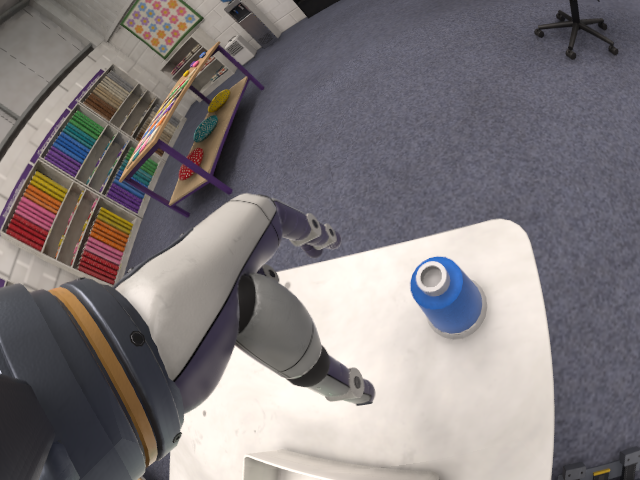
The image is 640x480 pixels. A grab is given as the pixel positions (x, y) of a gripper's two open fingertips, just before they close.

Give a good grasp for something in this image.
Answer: [[413, 317], [473, 266]]

